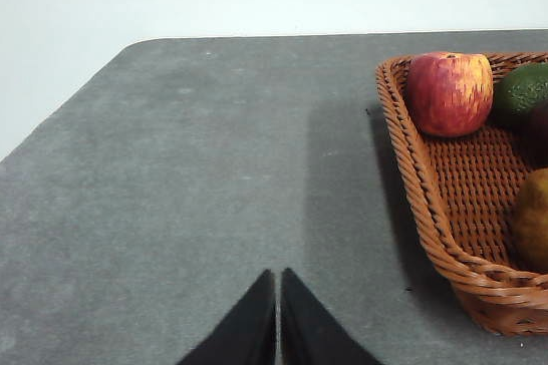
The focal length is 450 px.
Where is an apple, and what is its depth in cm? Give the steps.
Position in the image: (450, 84)
Opposite edges: (445, 137), (452, 52)
Apparent span = √((452 - 445)² + (137 - 52)²) = 85 px
Actual span ≈ 6.9 cm
Depth = focal length · actual span / apparent span = 450 · 6.9 / 85 = 36.5 cm
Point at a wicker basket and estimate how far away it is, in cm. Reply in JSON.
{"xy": [464, 181], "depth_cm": 34.2}
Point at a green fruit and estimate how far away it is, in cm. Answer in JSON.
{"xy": [533, 82], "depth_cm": 37.2}
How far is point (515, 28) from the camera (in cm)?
69.5
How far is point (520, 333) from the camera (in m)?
0.233
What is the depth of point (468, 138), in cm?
39.4
